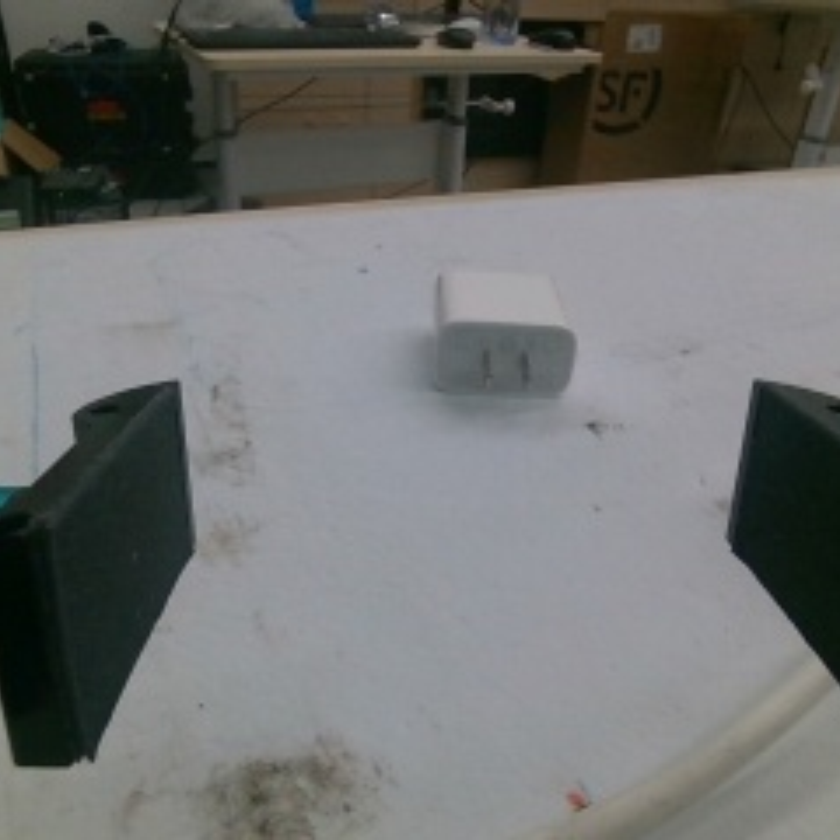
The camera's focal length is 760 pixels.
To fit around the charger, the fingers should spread four centimetres.
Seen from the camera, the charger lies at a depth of twenty-five centimetres.
